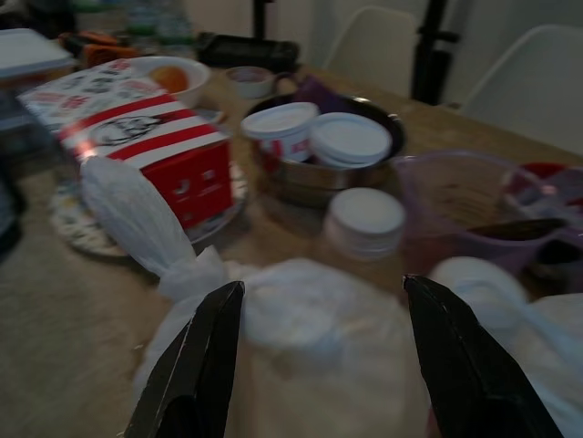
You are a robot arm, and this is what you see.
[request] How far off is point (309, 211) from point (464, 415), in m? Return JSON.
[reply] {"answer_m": 0.319}
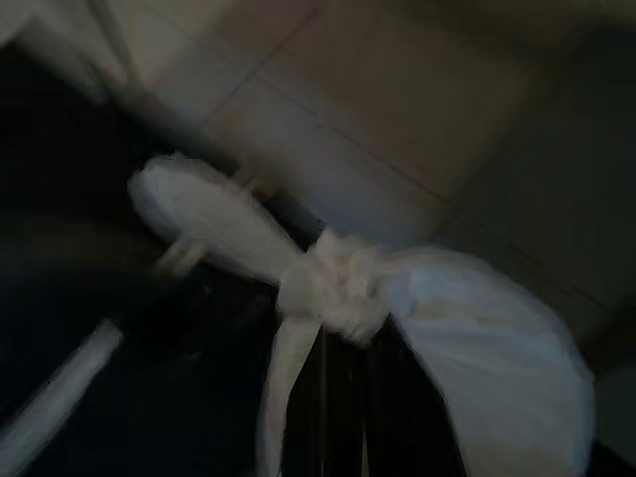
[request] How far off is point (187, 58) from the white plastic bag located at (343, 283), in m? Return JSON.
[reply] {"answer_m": 1.023}
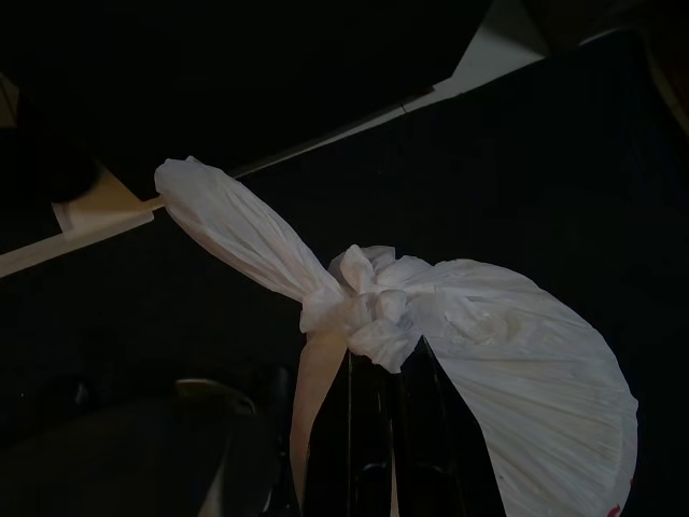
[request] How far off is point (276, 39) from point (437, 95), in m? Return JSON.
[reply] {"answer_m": 0.371}
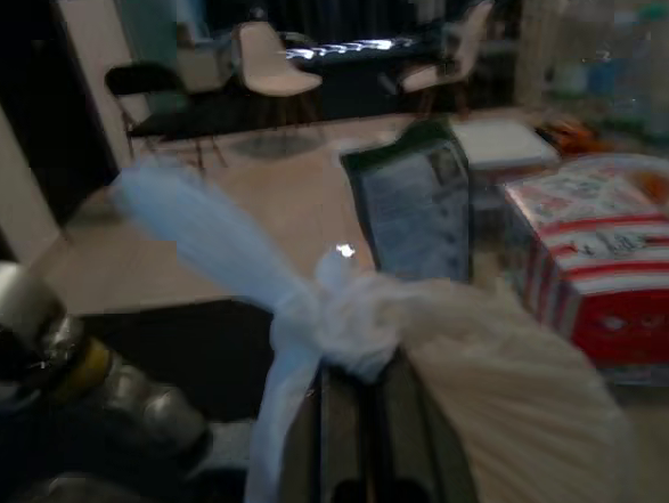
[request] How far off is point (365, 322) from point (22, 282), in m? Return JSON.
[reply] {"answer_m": 0.322}
